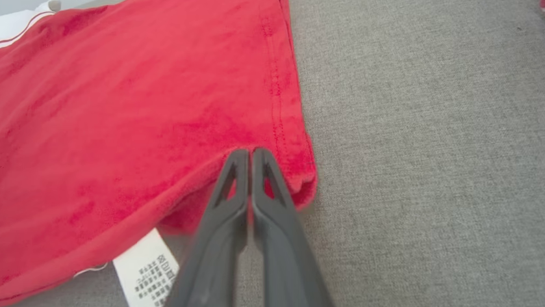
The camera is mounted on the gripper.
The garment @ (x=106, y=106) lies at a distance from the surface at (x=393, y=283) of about 0.21m.
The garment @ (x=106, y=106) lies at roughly 0.23m from the camera.
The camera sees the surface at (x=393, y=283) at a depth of 0.14m.
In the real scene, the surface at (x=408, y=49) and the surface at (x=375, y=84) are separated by 0.04m, point to point.
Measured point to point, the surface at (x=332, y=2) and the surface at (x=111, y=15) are 0.22m apart.
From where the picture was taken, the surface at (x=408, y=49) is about 0.20m away.
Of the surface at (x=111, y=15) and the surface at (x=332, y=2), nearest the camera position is the surface at (x=332, y=2).
